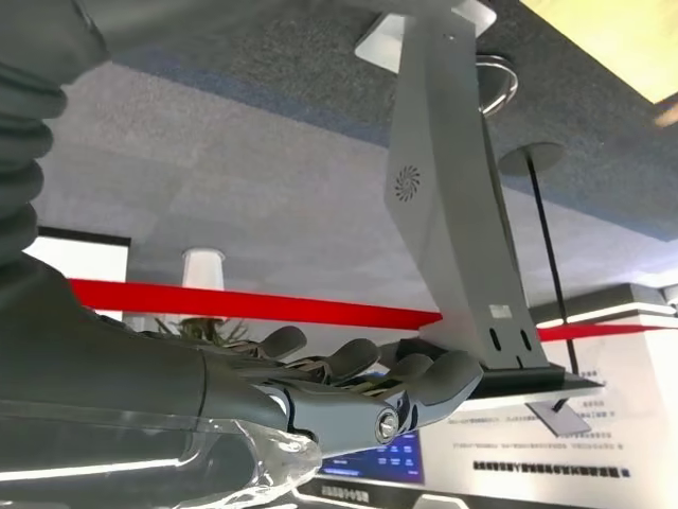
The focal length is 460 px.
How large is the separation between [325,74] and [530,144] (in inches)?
42.86

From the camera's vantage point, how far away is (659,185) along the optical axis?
2.657 metres

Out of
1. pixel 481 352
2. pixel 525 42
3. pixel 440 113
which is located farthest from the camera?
pixel 525 42

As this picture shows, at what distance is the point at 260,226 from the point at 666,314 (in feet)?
16.580

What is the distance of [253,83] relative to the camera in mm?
1576

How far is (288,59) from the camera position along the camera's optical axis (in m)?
1.484

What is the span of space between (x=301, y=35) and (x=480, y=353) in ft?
3.475

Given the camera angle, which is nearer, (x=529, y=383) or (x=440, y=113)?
(x=529, y=383)

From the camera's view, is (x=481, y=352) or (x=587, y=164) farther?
(x=587, y=164)

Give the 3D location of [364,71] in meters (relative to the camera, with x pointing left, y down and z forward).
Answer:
(-0.089, -0.626, 1.563)

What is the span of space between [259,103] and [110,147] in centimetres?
69.4

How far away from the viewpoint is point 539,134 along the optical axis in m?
2.039

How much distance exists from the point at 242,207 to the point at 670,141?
7.192ft

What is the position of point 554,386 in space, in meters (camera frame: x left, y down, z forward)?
(-0.454, 0.278, 0.950)

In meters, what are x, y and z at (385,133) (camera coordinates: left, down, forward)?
(-0.196, -0.514, 1.936)

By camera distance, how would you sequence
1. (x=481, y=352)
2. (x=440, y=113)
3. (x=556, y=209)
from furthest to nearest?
(x=556, y=209)
(x=440, y=113)
(x=481, y=352)

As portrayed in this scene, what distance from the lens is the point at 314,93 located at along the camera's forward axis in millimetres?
1658

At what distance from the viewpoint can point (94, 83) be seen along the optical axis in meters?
1.522

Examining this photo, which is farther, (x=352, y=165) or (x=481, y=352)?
(x=352, y=165)

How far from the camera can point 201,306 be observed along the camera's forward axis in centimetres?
88.1

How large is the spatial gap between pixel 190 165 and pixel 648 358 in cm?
483.7

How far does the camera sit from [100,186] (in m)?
2.201

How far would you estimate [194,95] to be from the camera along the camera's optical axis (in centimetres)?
162.0
